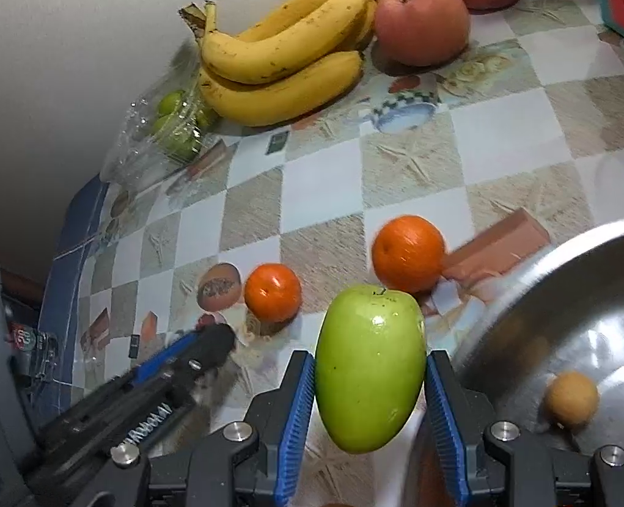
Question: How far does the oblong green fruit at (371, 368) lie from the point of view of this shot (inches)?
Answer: 4.1 in.

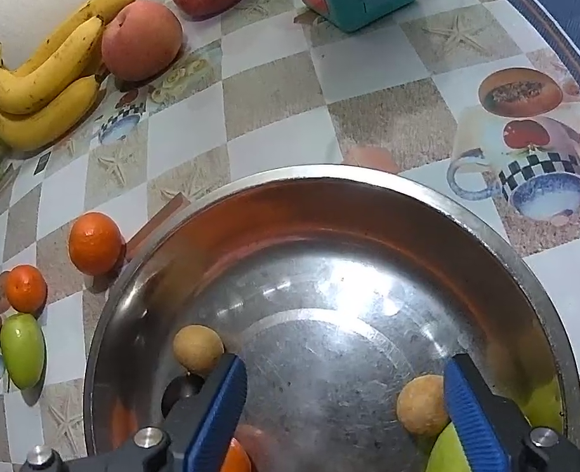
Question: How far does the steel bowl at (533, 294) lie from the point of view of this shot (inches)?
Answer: 4.9 in.

